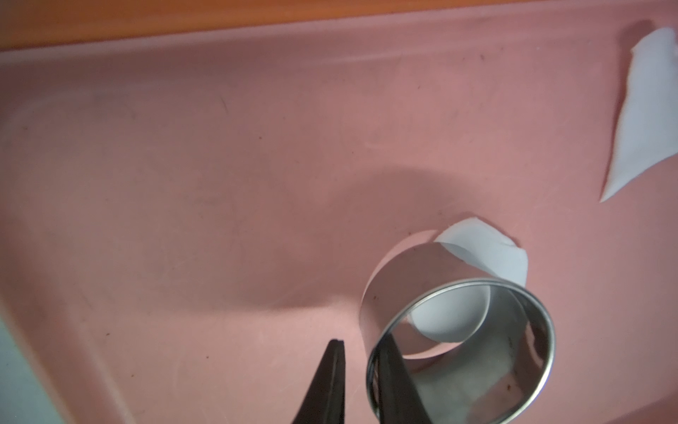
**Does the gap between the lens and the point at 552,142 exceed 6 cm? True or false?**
True

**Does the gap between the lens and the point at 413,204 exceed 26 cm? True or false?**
False

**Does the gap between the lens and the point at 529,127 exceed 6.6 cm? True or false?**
True

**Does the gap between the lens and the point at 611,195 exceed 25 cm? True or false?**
False

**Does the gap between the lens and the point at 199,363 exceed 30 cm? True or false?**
False

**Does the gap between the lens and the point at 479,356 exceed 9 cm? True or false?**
True

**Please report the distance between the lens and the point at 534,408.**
Around 16.0 cm

